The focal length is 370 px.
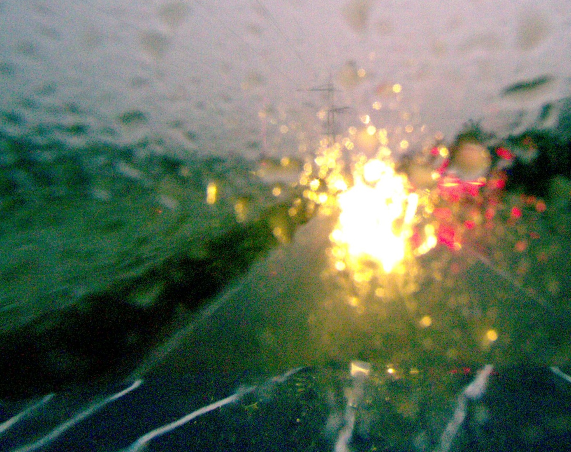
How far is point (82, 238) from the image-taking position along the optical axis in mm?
32290

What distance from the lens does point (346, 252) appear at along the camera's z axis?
7.82m

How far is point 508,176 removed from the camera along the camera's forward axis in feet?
81.5

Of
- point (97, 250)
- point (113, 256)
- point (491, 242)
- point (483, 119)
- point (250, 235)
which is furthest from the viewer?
point (483, 119)

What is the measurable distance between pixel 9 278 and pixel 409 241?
65.8 ft

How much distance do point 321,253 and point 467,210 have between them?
6.03m

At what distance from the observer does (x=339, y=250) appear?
26.0ft

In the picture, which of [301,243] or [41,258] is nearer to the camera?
[301,243]

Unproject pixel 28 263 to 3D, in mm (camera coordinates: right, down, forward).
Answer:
(-13596, 1778, 24578)

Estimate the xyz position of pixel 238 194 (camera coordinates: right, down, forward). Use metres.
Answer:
(-8.85, -6.93, 83.22)

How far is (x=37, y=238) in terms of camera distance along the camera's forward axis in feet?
111

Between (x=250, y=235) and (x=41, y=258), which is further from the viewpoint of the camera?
(x=41, y=258)

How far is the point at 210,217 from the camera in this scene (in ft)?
140

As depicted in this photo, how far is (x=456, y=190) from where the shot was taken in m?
11.5

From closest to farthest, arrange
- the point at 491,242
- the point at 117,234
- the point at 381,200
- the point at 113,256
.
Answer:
the point at 491,242
the point at 381,200
the point at 113,256
the point at 117,234

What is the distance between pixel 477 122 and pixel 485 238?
138 feet

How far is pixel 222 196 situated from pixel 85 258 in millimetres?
53091

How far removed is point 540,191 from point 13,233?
134ft

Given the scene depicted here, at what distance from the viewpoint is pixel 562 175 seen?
1702 centimetres

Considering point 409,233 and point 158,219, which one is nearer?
point 409,233

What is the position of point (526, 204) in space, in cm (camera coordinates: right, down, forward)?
(1103, -89, 1527)

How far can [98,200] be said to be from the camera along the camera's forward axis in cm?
7514

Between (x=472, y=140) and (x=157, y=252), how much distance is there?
31994 mm
